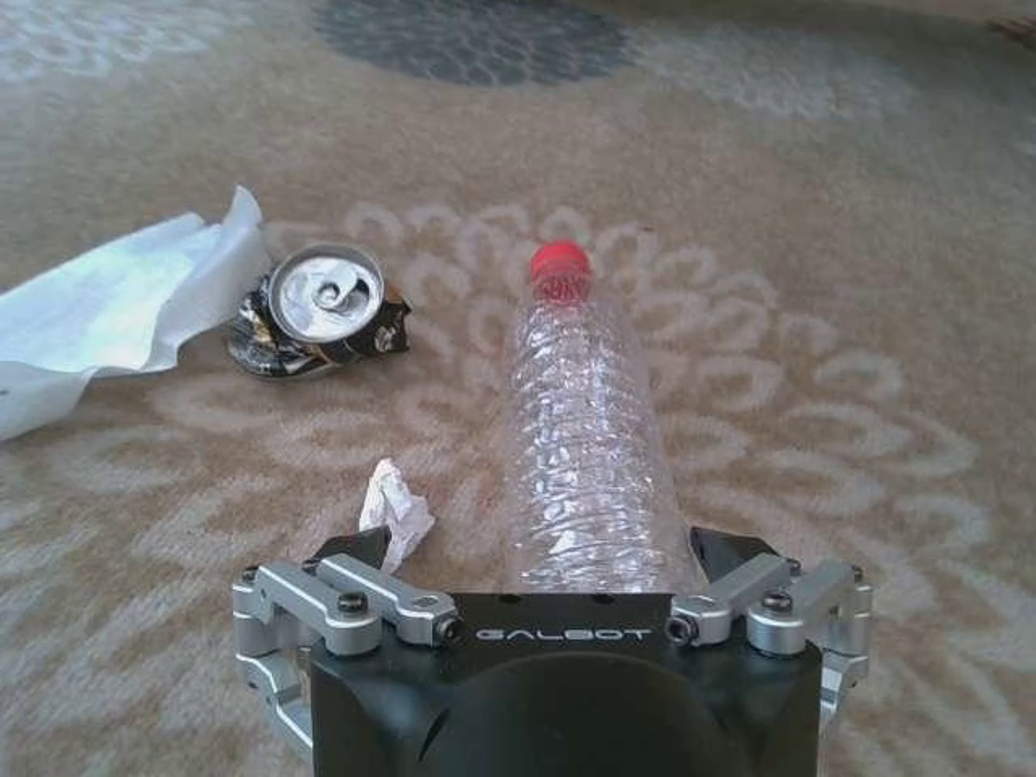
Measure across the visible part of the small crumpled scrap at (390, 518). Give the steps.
Real size ≈ 2.9 cm
Edges: (366, 490), (415, 548)
Size in pixels = √((415 - 366)² + (548 - 490)²) = 76 px
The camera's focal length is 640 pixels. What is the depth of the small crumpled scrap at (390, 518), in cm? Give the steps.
Distance = focal length · real size / size in pixels = 640 · 2.9 / 76 = 24.4 cm
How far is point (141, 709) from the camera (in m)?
0.200
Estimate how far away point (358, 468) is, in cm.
27.5
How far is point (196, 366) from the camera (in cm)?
30.8
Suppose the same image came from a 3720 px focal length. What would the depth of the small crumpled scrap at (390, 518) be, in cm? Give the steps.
Distance = focal length · real size / size in pixels = 3720 · 2.9 / 76 = 141.9 cm
